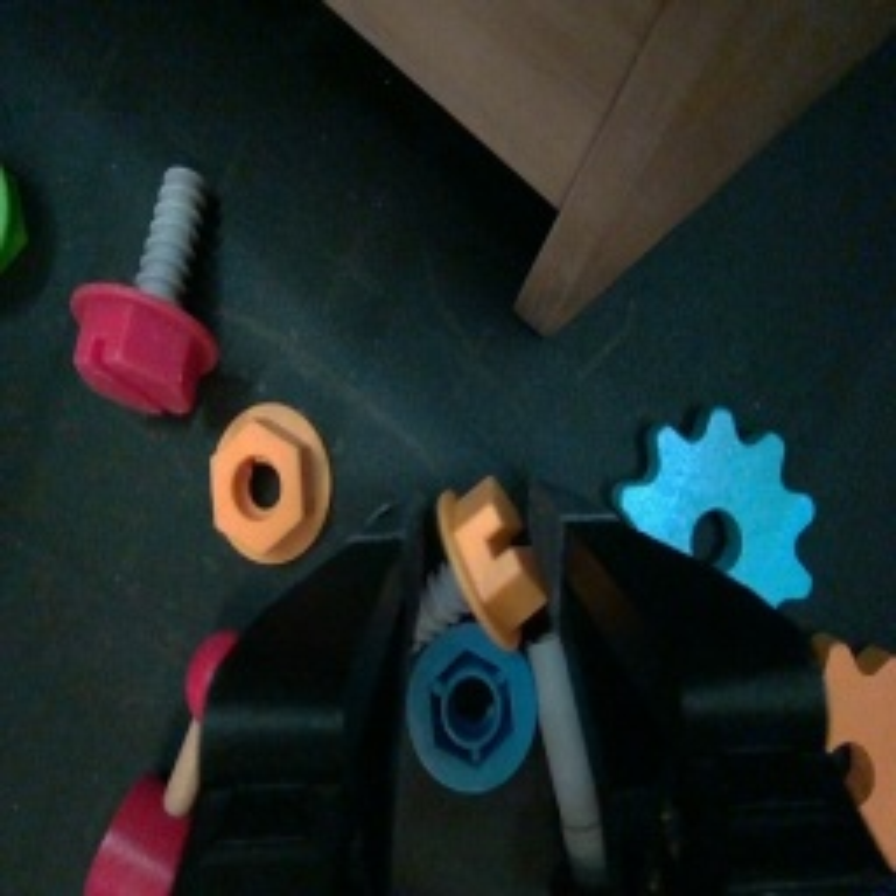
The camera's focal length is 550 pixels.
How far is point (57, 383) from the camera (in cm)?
12.9
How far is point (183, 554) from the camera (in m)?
0.13
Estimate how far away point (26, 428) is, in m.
0.13
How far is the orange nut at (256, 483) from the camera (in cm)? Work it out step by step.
True size ≈ 2.6 cm
Endpoints: (211, 483), (330, 483)
Size in pixels = 330 - 211 = 119 px
Depth = focal length · true size / size in pixels = 550 · 2.6 / 119 = 12.0 cm
